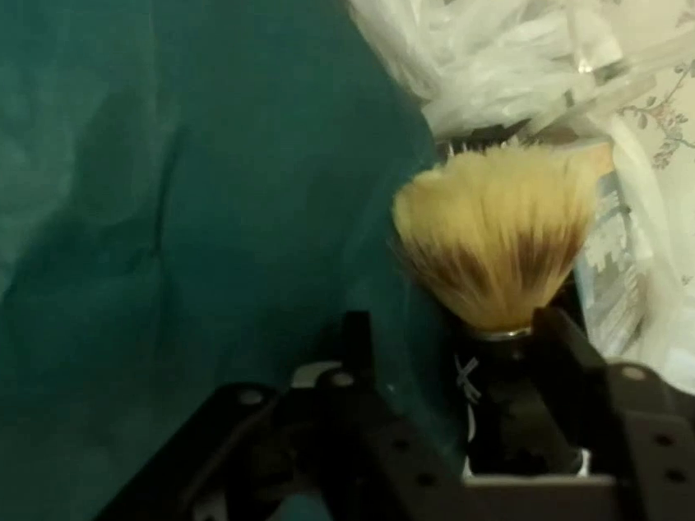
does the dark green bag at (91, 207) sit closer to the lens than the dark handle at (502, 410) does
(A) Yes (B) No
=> (A)
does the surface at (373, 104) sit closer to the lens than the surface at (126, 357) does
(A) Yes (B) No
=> (B)
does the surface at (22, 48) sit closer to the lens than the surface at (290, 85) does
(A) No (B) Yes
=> (B)
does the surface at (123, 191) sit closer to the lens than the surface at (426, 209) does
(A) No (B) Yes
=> (B)
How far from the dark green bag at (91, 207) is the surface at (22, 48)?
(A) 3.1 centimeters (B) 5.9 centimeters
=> (A)
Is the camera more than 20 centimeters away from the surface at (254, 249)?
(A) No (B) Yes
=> (A)
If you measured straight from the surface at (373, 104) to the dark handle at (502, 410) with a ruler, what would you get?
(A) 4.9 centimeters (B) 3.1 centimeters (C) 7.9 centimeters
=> (C)
